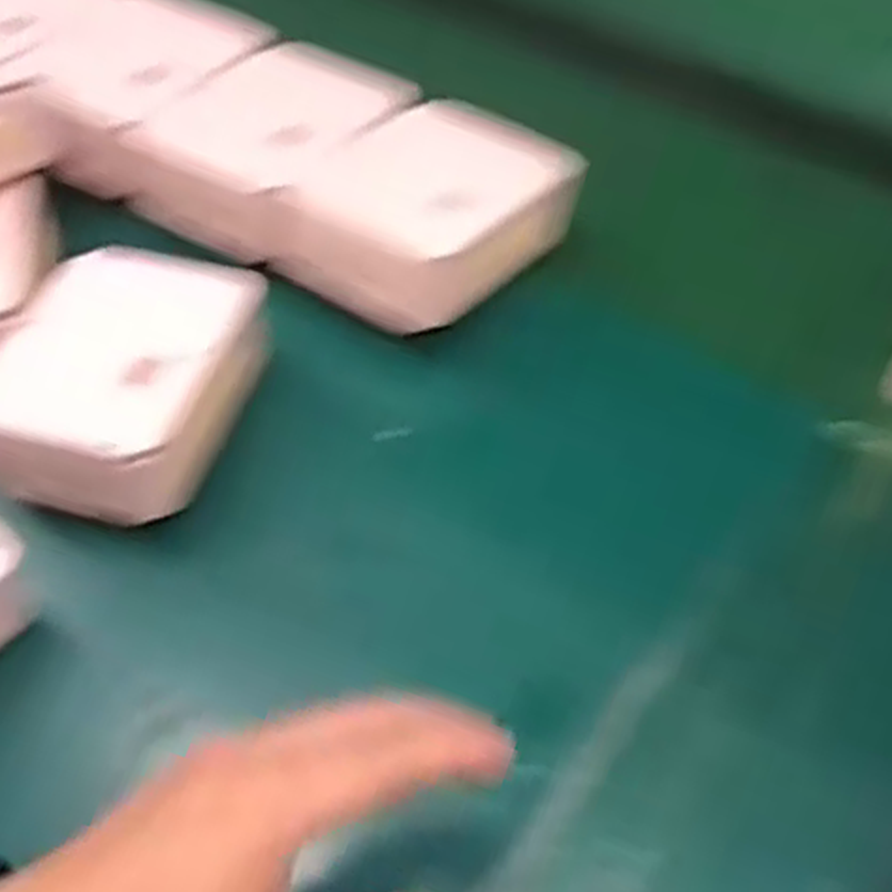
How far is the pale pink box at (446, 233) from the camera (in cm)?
59.2
